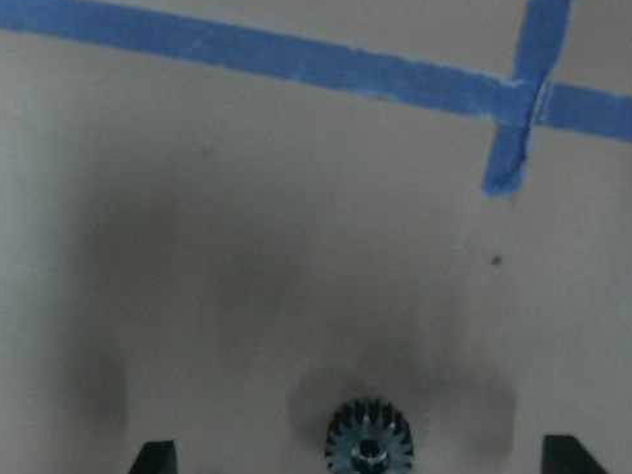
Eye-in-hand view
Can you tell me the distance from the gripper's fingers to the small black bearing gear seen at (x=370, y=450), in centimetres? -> Approximately 1.2 cm.
